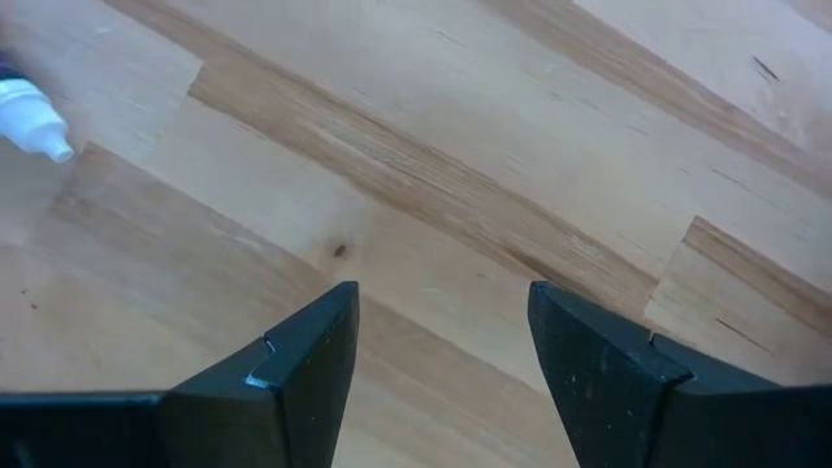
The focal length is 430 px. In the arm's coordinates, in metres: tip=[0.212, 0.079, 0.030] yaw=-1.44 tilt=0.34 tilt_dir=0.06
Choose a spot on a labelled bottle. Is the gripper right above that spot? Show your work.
Labelled bottle: at (33, 125)
Spot straight below the gripper: (441, 281)
Error right in the image: about -0.127 m
Error up in the image: about 0.051 m
Image right, in the arm's axes = (cos(yaw), sin(yaw)) = (cos(-1.44), sin(-1.44)) = (0.130, -0.991)
Image up, in the arm's axes = (-sin(yaw), cos(yaw)) = (0.991, 0.130)
Move = error right * image right + error up * image up = -0.127 * (0.130, -0.991) + 0.051 * (0.991, 0.130) = (0.034, 0.132) m
New position = tip + move = (0.212, 0.079) + (0.034, 0.132) = (0.246, 0.211) m
Length of the move = sqrt(0.034^2 + 0.132^2) = 0.136 m
Lined up (within 0.02 m)? 0.136 >= 0.02, so no
